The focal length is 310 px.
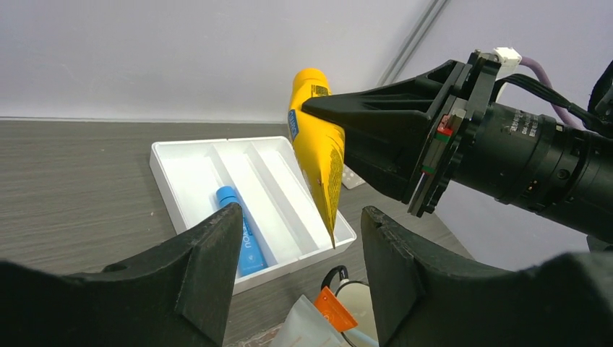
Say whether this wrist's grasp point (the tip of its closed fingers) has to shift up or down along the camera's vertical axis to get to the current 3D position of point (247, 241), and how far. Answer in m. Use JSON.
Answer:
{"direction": "down", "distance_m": 0.080}

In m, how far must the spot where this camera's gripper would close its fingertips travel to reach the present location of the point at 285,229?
0.398

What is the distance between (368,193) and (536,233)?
360 mm

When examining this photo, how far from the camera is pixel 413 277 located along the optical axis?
8.0 cm

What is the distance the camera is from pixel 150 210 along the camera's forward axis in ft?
1.510

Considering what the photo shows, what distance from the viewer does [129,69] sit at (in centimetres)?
52.8

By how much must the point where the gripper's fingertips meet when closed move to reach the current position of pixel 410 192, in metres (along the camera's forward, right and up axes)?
(0.048, 0.068, 0.007)

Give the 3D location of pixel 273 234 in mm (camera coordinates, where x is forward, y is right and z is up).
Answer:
(519, -54, -98)

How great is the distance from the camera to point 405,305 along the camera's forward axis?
8.7cm

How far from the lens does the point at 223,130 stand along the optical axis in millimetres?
668

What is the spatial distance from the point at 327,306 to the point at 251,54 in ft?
1.666

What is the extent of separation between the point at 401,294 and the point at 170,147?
0.511m

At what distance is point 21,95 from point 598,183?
26.83 inches

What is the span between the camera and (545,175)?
6.77 inches

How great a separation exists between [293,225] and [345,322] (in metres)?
0.264

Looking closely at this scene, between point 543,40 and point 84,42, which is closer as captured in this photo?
point 84,42

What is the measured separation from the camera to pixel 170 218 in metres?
0.465

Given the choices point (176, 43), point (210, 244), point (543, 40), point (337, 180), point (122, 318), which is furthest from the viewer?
point (543, 40)

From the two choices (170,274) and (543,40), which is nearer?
(170,274)

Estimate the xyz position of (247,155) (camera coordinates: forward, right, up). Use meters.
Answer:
(0.633, -0.119, 0.040)

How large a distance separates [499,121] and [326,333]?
8.06 inches

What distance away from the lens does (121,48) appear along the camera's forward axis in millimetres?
496

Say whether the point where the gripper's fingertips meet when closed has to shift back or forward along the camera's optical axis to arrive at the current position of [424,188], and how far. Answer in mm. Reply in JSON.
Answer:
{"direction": "forward", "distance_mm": 44}

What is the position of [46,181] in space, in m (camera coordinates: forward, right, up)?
(0.423, -0.356, -0.008)

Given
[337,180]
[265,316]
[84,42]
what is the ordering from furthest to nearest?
1. [84,42]
2. [265,316]
3. [337,180]

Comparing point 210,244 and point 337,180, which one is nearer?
point 210,244

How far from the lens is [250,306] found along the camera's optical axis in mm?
422
